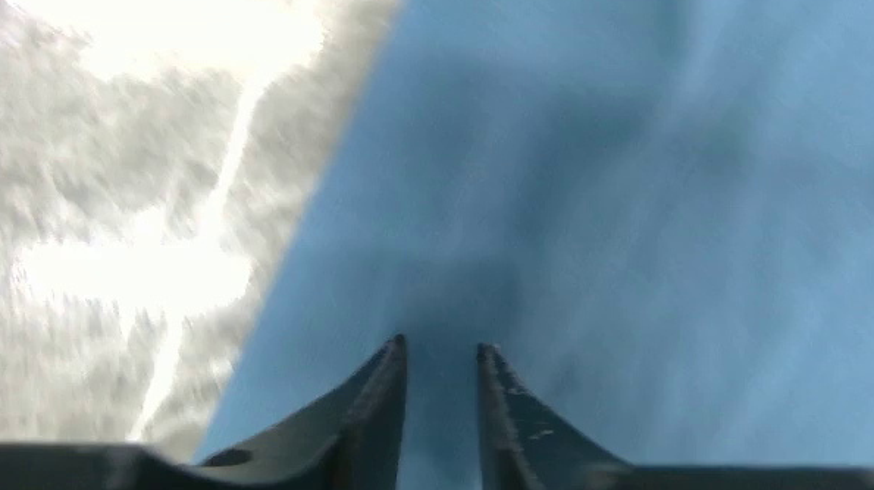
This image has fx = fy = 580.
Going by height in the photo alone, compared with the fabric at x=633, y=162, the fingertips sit lower.
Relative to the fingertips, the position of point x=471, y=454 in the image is lower.
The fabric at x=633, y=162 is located 7 centimetres from the end effector's fingertips.
